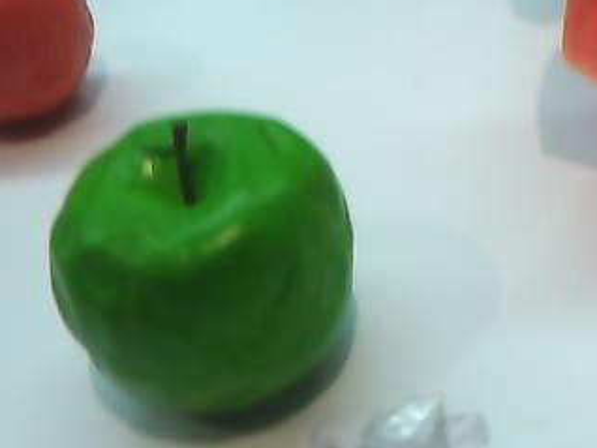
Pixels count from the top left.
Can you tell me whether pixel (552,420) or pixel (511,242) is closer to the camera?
pixel (552,420)
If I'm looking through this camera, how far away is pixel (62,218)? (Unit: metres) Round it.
0.23
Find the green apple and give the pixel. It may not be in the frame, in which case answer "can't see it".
(201,259)
